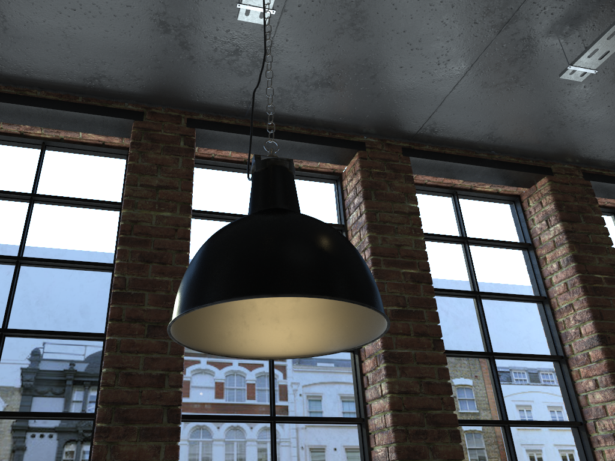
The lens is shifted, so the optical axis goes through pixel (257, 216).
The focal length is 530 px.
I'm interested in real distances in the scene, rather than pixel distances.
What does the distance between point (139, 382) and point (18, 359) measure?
0.60 meters

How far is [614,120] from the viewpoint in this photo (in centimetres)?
292

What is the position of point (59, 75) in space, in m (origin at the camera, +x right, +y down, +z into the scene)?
(-0.95, -0.68, 2.54)

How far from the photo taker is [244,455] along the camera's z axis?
2.32 metres

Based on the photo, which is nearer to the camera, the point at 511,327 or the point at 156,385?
the point at 156,385

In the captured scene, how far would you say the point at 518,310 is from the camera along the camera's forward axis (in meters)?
3.02

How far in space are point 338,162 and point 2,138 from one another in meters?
1.81

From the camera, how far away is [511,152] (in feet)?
10.4

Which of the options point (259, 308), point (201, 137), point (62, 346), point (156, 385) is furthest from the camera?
point (201, 137)

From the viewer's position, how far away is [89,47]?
2384 millimetres

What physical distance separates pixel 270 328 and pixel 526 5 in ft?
5.80

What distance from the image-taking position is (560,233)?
9.97 ft

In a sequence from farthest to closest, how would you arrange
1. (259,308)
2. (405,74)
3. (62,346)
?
(405,74) → (62,346) → (259,308)

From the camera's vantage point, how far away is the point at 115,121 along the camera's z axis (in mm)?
2667

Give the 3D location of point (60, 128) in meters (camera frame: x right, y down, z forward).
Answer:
(-1.00, -0.45, 2.71)

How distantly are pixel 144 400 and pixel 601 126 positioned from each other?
2805 mm

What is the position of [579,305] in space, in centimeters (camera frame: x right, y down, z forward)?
(174, 48, 285)

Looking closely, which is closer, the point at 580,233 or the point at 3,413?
the point at 3,413

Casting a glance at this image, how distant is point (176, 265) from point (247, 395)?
694 millimetres

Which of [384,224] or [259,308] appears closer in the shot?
[259,308]

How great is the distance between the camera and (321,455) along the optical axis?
240cm

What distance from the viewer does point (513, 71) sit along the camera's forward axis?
8.42 ft

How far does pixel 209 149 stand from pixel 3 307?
1.28 meters
